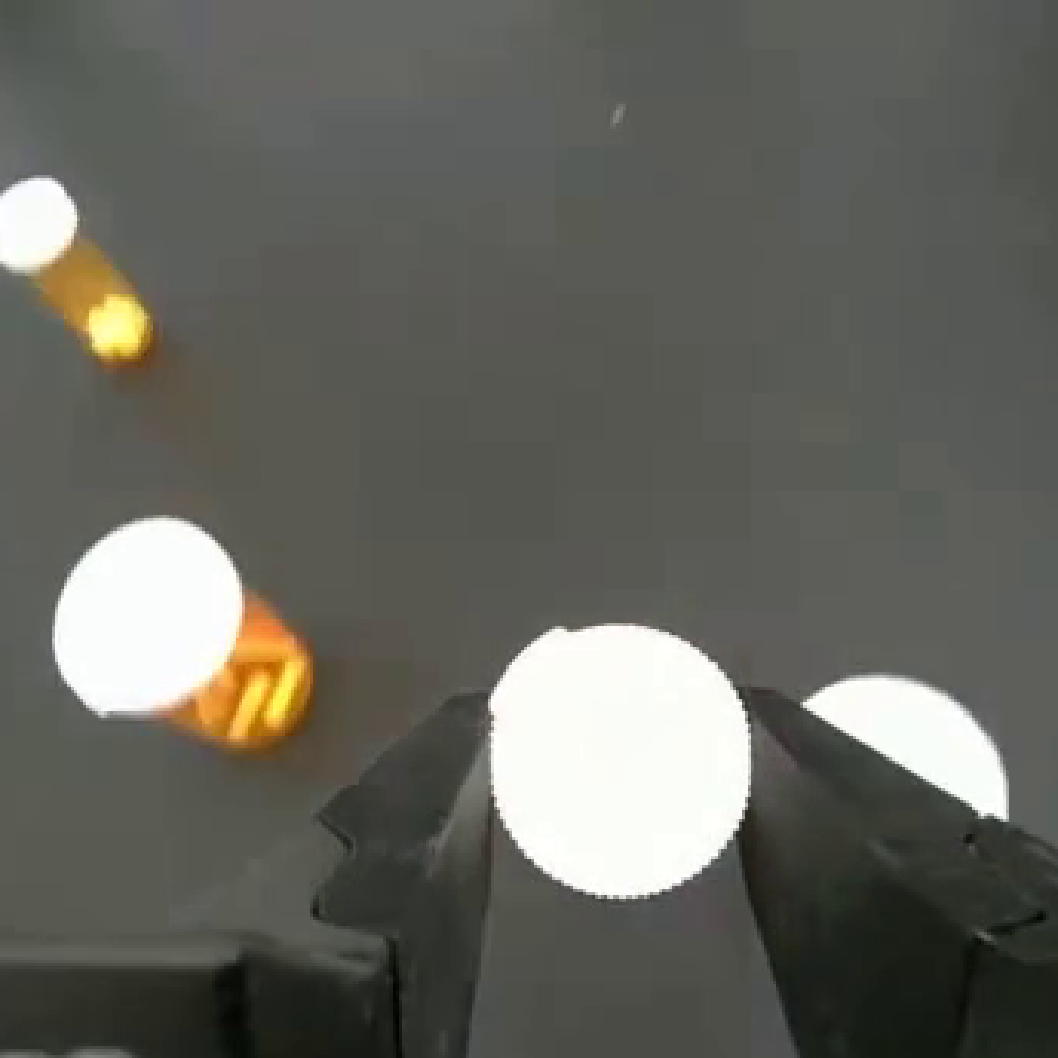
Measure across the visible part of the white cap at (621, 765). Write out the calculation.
Actual size ≈ 2.6 cm
Edge pixels: (621, 627), (621, 897)
Size in pixels = 897 - 627 = 270 px
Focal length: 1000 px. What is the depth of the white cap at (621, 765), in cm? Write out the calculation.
Depth = focal length · actual size / size in pixels = 1000 · 2.6 / 270 = 9.6 cm
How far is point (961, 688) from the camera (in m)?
0.263
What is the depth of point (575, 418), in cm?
31.2
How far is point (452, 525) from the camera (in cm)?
30.5
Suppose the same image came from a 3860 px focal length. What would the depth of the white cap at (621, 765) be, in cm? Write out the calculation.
Depth = focal length · actual size / size in pixels = 3860 · 2.6 / 270 = 37.2 cm
